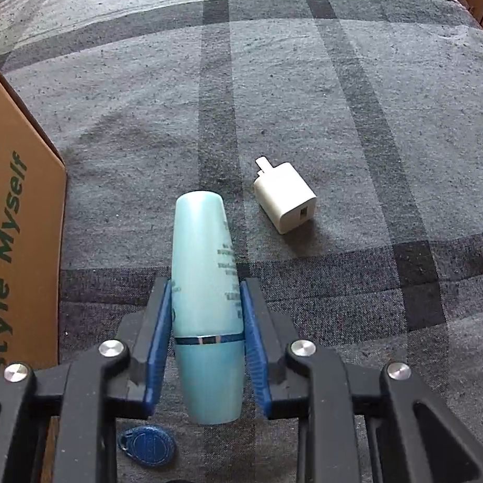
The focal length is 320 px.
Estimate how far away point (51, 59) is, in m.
0.311
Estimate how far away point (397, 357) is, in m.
0.141
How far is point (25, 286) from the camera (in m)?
0.154
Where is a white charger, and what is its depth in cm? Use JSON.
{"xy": [285, 198], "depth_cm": 17.5}
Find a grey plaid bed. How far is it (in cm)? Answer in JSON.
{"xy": [318, 78], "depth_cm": 23.9}
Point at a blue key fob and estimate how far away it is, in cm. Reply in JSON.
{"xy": [149, 446], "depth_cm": 13.9}
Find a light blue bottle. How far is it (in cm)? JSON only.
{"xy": [205, 292], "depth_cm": 10.7}
